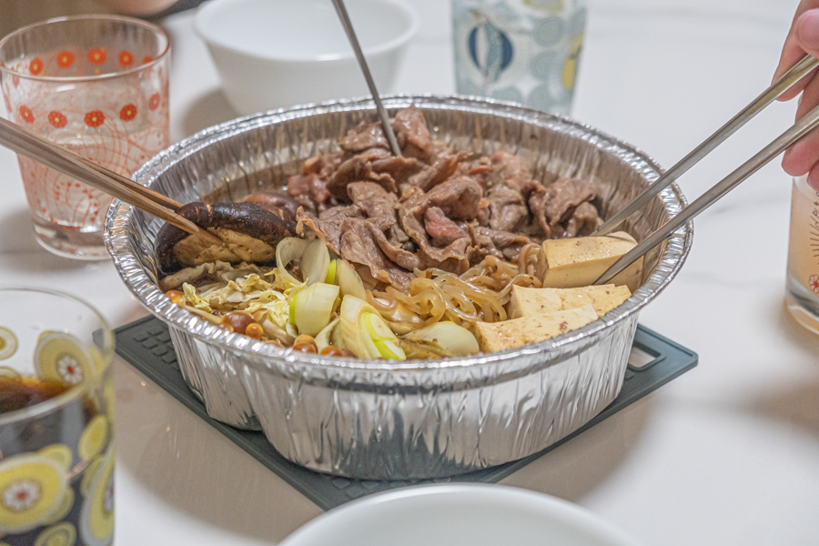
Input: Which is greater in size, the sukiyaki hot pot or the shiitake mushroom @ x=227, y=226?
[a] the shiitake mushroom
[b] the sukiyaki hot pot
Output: b
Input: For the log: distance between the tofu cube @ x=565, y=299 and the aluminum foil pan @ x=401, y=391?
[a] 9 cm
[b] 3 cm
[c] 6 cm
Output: a
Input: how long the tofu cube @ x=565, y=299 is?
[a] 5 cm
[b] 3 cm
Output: a
